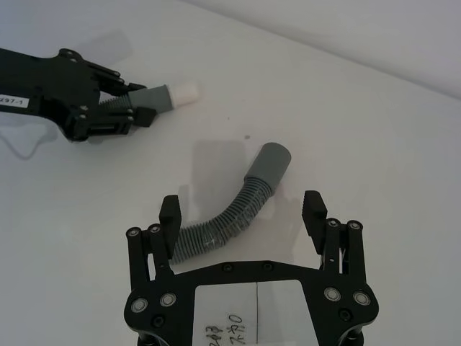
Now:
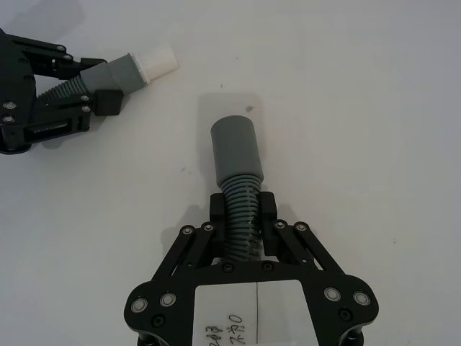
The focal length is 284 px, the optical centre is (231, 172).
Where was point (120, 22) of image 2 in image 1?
[159, 62]
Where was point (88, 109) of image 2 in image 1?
[132, 118]
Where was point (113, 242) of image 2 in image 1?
[131, 219]
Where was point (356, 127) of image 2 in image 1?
[321, 162]
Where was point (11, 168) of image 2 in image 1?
[61, 155]
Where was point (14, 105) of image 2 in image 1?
[87, 108]
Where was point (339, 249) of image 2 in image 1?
[297, 244]
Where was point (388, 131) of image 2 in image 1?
[343, 168]
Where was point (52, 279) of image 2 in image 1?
[81, 239]
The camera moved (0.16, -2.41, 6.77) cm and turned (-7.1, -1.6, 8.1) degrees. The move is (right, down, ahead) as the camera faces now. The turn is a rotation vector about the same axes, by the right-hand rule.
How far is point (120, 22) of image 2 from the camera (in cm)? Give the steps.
In image 1: (159, 62)
Lens distortion: small
Without the rotation = (159, 62) rotated by (7.1, 1.6, -8.1) degrees = (146, 32)
Shift in x = 146 - 120 = 26 px
Pixels from centre = 146 - 231 = -85 px
Depth = (focal length * move right - pixels from centre * move ahead) / shift = (284 * 0.16 - (-85) * 6.77) / 26 = (45.44 - (-575.45)) / 26 = 620.89 / 26 = 23.9 cm
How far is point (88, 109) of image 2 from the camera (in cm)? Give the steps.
In image 1: (132, 118)
Lens distortion: small
Without the rotation = (132, 118) rotated by (7.1, 1.6, -8.1) degrees = (129, 96)
Shift in x = 129 - 88 = 41 px
Pixels from centre = 129 - 231 = -102 px
Depth = (focal length * move right - pixels from centre * move ahead) / shift = (284 * 0.16 - (-102) * 6.77) / 41 = (45.44 - (-690.54)) / 41 = 735.98 / 41 = 18.0 cm
